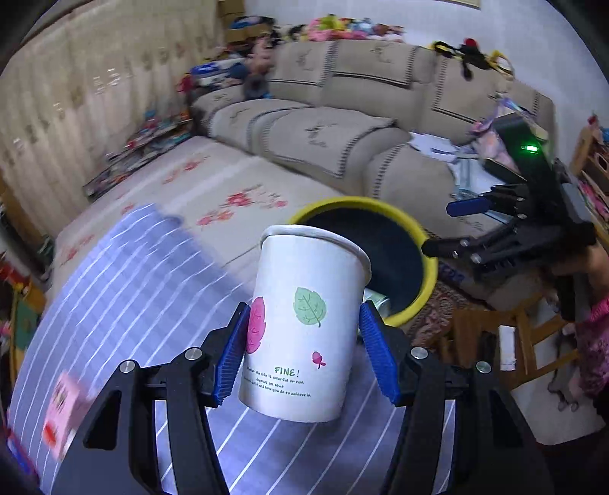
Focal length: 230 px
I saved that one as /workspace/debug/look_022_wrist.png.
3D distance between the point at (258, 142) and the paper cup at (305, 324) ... 146 centimeters
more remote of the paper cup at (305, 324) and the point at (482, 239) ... the point at (482, 239)
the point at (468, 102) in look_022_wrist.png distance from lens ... 81 centimeters
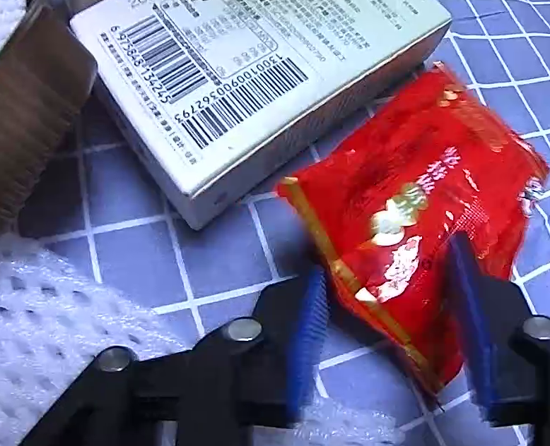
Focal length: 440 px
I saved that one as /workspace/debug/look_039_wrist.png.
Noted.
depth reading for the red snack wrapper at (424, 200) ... 11 centimeters
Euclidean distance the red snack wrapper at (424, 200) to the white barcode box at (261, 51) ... 6 centimeters
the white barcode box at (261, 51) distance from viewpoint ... 12 centimeters
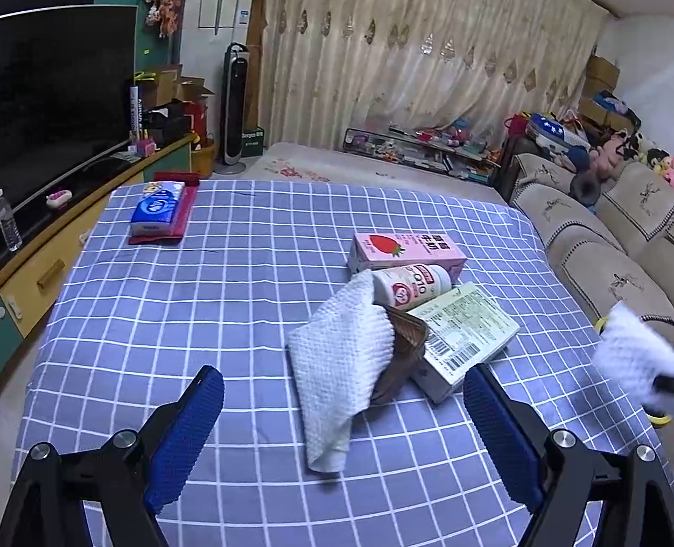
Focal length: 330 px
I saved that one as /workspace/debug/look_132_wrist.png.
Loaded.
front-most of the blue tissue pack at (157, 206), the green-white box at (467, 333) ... the green-white box
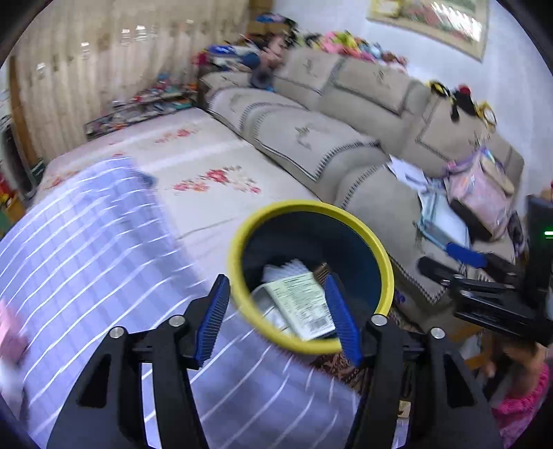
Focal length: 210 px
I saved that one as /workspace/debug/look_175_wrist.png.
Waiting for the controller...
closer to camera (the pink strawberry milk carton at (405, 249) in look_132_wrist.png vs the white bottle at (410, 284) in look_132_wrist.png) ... the white bottle
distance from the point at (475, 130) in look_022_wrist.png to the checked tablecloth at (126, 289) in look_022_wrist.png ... 121 centimeters
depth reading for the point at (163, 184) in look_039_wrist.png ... 12 centimeters
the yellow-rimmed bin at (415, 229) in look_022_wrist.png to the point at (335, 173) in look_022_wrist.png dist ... 77 centimeters
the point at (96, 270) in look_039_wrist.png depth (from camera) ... 12 centimeters
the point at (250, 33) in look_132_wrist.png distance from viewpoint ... 199 centimeters
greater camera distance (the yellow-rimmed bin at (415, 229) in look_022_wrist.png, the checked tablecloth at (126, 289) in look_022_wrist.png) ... the yellow-rimmed bin
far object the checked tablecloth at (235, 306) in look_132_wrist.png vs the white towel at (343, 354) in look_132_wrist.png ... the checked tablecloth
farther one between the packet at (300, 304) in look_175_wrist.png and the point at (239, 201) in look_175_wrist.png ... the point at (239, 201) in look_175_wrist.png
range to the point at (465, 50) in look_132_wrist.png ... 213 centimeters
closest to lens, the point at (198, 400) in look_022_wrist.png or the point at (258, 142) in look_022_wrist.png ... the point at (198, 400) in look_022_wrist.png
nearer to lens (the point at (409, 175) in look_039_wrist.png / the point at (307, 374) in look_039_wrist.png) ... the point at (307, 374) in look_039_wrist.png
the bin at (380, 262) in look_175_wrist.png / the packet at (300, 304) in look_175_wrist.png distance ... 14 centimeters
